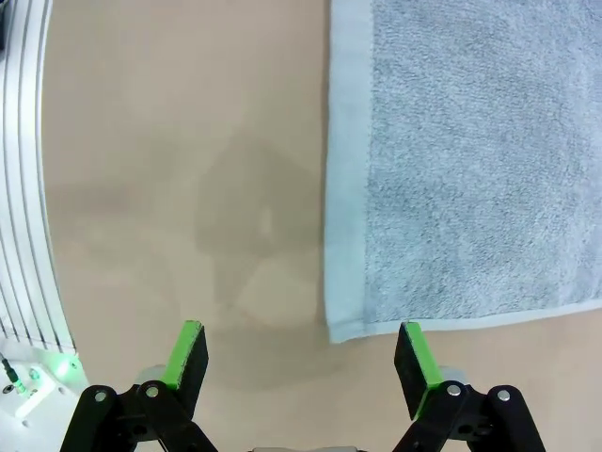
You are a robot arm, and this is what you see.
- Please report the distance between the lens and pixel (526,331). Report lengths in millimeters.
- 166mm.
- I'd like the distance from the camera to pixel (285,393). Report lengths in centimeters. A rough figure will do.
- 18cm.
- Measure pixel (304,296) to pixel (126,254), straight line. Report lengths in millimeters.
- 90mm.
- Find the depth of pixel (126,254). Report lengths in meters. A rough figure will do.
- 0.15m.
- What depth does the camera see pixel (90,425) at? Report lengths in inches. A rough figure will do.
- 3in.
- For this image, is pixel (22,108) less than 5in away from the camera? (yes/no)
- No.
